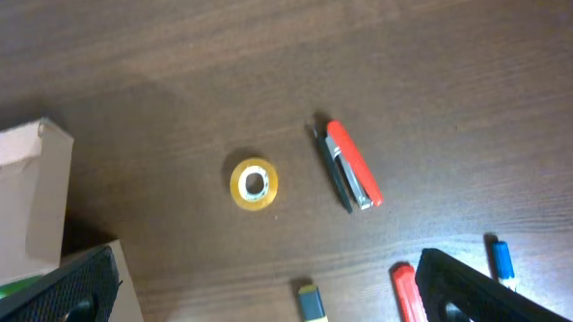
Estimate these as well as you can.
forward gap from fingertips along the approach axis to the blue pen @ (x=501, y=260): 18.4 centimetres.
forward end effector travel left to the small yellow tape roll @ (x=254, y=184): 24.1 centimetres.
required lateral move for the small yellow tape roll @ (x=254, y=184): Left.
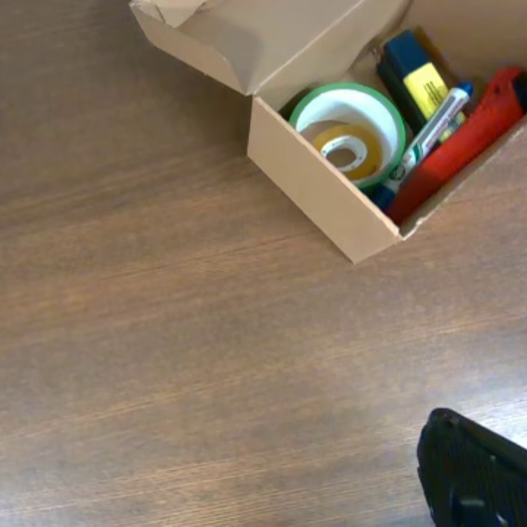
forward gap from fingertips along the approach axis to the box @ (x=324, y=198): 26.9 centimetres.
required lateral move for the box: Right.
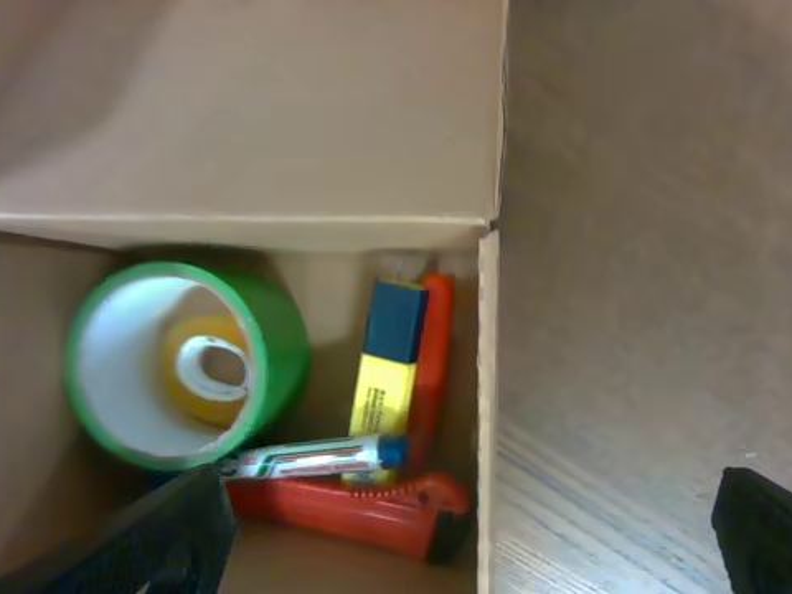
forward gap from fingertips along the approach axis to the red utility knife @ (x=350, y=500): 9.9 centimetres.
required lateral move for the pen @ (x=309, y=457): Left.
